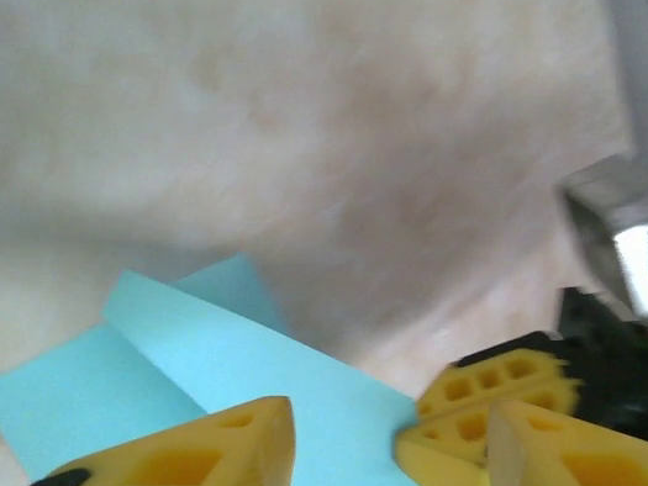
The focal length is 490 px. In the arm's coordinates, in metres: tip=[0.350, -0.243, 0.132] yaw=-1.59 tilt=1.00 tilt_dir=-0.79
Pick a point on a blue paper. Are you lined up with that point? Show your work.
Blue paper: at (226, 359)
Spot straight below the gripper: (190, 389)
Error right in the picture: about 0.007 m
Error up in the picture: about 0.010 m
Picture right, in the arm's axes = (cos(yaw), sin(yaw)) = (cos(-1.59), sin(-1.59)) = (-0.019, -1.000)
Picture up, in the arm's axes = (-sin(yaw), cos(yaw)) = (1.000, -0.019)
Move = error right * picture right + error up * picture up = 0.007 * (-0.019, -1.000) + 0.010 * (1.000, -0.019) = (0.010, -0.007) m
Goal = tip + move = (0.350, -0.243) + (0.010, -0.007) = (0.360, -0.250) m
Distance to move = sqrt(0.010^2 + (-0.007)^2) = 0.012 m
Lined up (within 0.02 m)? 0.012 < 0.02, so yes
